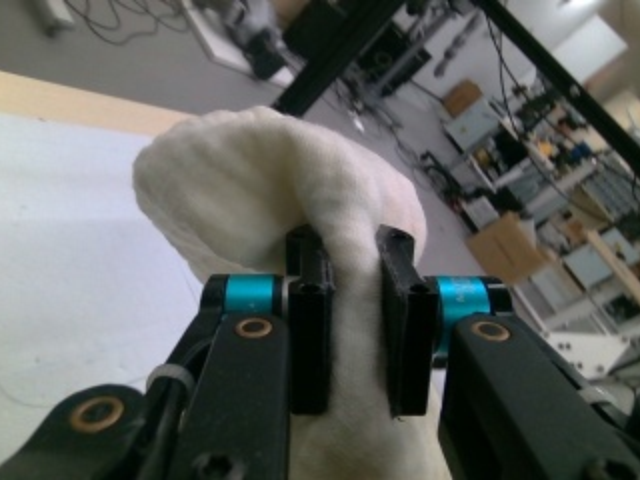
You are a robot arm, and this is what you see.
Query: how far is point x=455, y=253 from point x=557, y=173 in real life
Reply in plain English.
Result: distance from point x=557, y=173 to point x=455, y=253 is roughly 1.695 meters
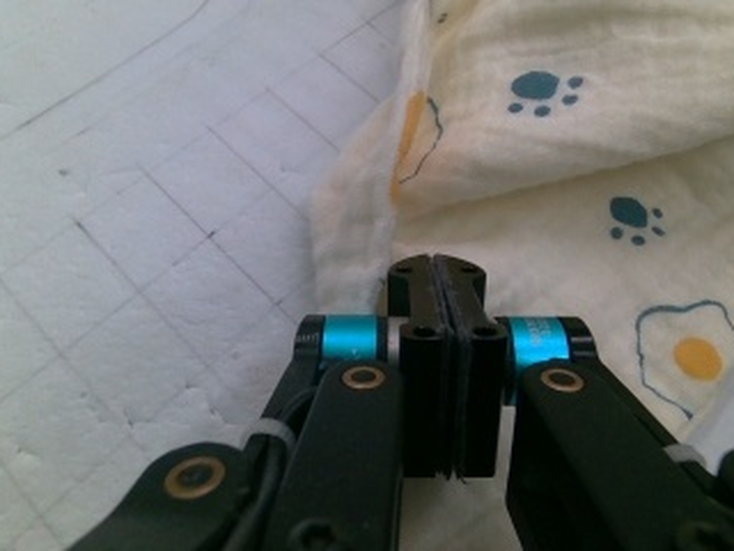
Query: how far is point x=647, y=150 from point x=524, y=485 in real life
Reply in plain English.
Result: distance from point x=524, y=485 to point x=647, y=150 is roughly 0.076 meters
